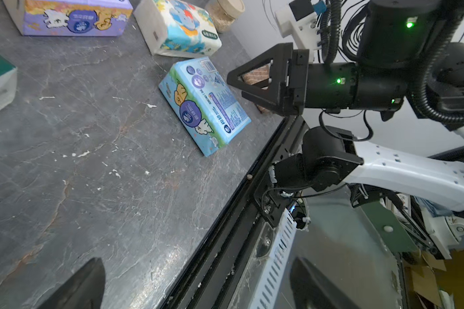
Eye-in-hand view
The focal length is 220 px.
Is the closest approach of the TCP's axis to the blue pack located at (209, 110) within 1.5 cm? no
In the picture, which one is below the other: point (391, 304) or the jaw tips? point (391, 304)
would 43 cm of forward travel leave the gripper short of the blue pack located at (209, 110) no
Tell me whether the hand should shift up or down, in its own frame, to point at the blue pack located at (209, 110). down
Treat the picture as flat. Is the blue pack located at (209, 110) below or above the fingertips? above
